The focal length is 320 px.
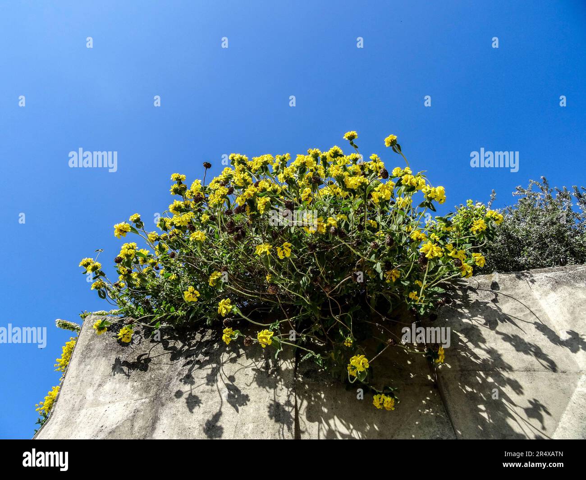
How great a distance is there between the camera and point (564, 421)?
77.7 inches

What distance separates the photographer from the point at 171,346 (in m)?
3.06

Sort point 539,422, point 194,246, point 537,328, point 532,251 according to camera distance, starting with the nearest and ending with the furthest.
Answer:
1. point 539,422
2. point 537,328
3. point 194,246
4. point 532,251

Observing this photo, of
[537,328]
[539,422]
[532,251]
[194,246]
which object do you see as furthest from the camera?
[532,251]

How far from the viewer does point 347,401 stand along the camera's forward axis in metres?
2.38

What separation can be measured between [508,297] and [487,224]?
676 mm

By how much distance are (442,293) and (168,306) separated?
2.50m

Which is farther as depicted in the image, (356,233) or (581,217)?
(581,217)

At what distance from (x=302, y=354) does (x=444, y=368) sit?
3.58ft

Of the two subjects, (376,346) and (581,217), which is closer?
(376,346)

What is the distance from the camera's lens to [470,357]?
239 cm

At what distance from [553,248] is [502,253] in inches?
23.2

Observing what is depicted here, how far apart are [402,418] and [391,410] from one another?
85mm

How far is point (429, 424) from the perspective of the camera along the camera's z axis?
7.18 ft

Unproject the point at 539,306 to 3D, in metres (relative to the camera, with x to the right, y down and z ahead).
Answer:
(1.89, 0.51, 2.46)

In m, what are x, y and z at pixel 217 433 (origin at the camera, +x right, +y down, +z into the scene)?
(-0.54, 1.40, 2.32)

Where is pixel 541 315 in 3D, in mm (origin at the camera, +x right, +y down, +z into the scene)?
(1873, 571, 2418)

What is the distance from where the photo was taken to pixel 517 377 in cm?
221

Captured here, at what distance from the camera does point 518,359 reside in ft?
7.47

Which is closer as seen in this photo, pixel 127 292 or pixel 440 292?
pixel 440 292

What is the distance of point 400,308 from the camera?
108 inches

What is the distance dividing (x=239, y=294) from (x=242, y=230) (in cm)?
64
